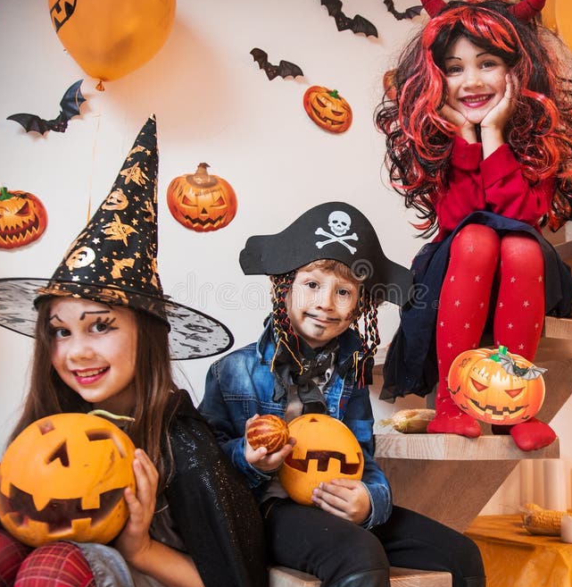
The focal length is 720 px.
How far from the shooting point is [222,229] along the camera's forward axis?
1.84 metres

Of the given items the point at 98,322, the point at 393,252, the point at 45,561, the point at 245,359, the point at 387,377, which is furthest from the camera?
the point at 393,252

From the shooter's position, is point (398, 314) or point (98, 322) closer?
point (98, 322)

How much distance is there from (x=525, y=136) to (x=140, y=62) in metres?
0.85

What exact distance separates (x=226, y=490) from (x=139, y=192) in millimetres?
508

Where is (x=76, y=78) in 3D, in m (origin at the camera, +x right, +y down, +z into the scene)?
(-0.50, -0.51, 1.73)

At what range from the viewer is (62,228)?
1.68 meters

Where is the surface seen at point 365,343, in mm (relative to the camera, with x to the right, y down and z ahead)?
(156, 98, 1413)

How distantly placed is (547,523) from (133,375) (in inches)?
47.0

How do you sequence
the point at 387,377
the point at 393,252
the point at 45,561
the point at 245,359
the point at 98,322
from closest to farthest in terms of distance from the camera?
1. the point at 45,561
2. the point at 98,322
3. the point at 245,359
4. the point at 387,377
5. the point at 393,252

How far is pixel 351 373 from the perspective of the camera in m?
1.39

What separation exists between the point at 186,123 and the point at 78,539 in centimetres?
114

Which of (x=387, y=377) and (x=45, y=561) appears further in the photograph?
(x=387, y=377)

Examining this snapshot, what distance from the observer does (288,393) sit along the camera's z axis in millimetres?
1362

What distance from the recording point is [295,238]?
4.51ft

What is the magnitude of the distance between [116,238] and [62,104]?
698mm

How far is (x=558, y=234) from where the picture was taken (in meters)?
2.30

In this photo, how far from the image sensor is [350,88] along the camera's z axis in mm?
2062

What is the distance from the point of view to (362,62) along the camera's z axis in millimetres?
2085

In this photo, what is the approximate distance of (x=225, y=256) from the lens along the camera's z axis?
1.84m

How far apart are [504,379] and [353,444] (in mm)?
291

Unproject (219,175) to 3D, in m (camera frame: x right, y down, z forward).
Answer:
(-0.17, -0.30, 1.85)

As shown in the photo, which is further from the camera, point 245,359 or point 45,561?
point 245,359
